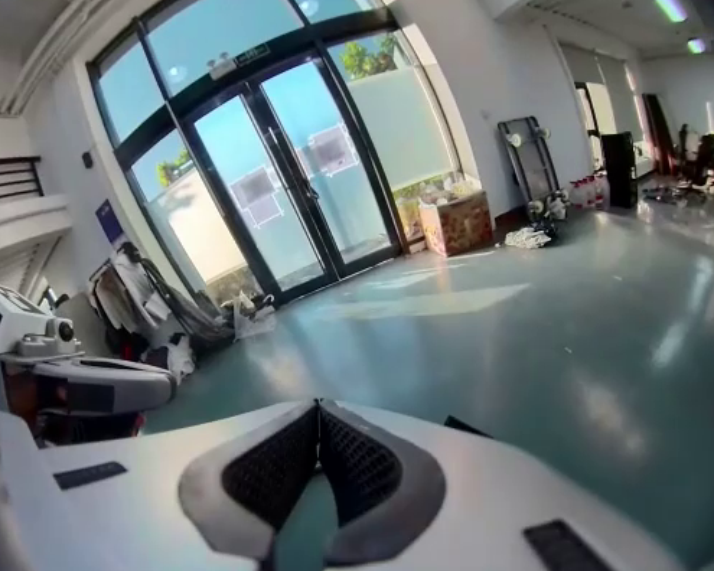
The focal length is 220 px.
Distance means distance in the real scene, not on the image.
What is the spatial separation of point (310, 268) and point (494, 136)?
8.253 feet

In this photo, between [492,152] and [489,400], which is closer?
[489,400]

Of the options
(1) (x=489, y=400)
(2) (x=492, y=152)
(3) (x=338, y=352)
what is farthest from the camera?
(2) (x=492, y=152)

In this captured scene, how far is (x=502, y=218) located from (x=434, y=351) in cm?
201.3

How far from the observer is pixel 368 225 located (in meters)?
2.401

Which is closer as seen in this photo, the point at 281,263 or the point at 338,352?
the point at 338,352

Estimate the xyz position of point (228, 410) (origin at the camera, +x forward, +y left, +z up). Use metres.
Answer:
(1.199, 0.859, -0.867)

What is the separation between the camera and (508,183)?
2168 mm

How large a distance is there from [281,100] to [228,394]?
9.082 ft

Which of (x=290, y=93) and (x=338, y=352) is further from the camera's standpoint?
(x=290, y=93)

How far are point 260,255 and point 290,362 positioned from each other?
1.343 m

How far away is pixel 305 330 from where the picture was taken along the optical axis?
1.827 m

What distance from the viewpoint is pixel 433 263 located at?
212.3 centimetres

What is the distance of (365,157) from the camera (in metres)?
2.109

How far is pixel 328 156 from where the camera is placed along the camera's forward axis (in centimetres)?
205.3

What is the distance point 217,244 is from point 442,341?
2407 mm

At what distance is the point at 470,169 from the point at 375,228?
124.3 centimetres

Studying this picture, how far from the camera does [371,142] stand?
2042 mm

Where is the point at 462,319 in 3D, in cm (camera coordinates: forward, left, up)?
(129.9, -65.1, -20.2)

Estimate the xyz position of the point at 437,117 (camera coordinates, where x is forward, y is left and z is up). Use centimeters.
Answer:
(207.3, -94.8, 184.5)

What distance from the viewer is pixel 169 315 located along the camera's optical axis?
1.741 metres

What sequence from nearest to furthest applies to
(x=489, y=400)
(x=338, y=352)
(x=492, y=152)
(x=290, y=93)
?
(x=489, y=400), (x=338, y=352), (x=290, y=93), (x=492, y=152)

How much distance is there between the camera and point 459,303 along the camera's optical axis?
1.449 m
